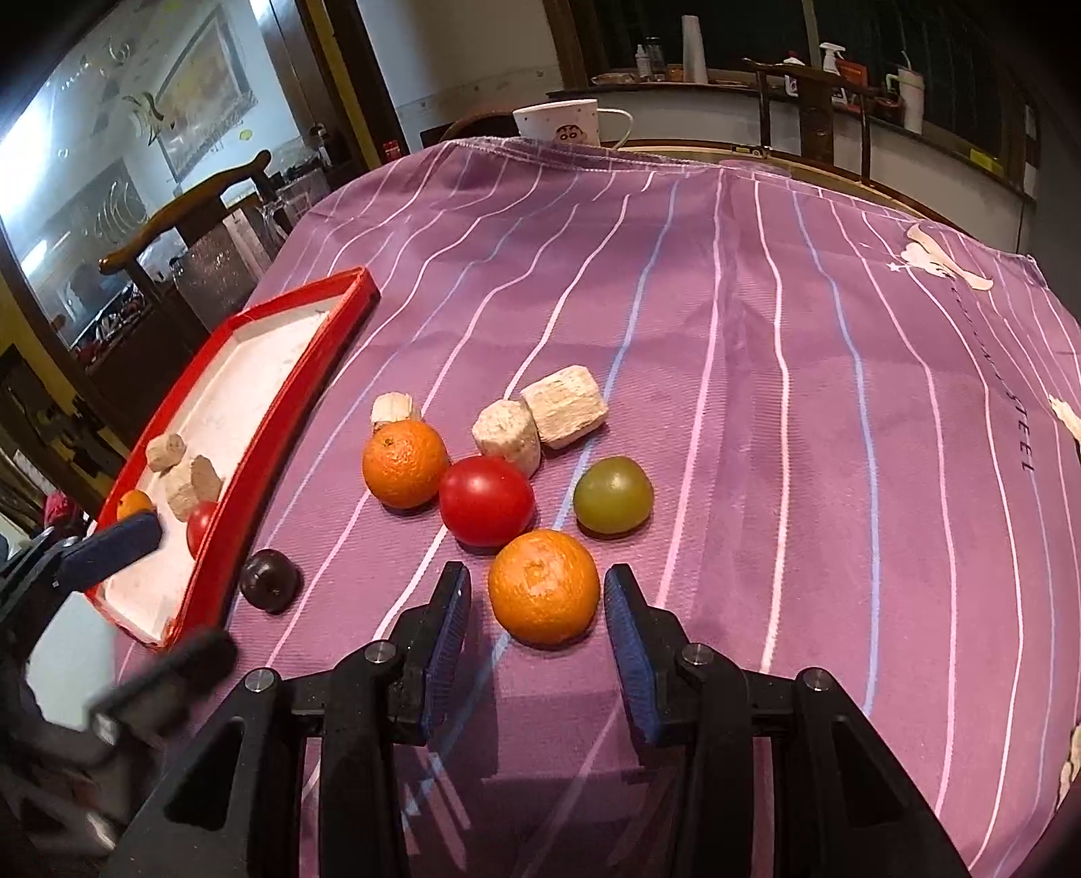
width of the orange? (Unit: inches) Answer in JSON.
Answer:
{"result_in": 1.3}
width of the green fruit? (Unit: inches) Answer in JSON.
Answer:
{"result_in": 1.1}
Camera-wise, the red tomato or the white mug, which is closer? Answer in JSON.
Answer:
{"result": "red tomato"}
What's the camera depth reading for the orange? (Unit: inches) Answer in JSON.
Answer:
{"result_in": 4.3}
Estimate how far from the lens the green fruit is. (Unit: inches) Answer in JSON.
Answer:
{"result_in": 5.2}
